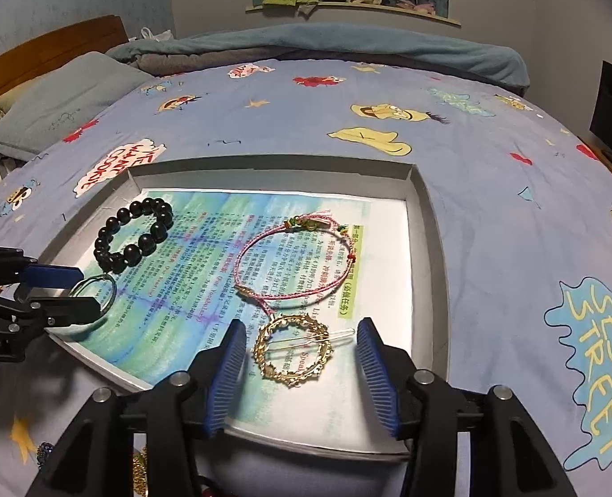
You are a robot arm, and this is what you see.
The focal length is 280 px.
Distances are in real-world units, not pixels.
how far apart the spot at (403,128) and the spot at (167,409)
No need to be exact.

389 millimeters.

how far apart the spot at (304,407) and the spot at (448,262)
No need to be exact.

127 millimeters.

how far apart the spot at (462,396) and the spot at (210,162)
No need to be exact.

247 millimeters.

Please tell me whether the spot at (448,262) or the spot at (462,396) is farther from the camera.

The spot at (448,262).

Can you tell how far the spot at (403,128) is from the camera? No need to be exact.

337 millimeters.

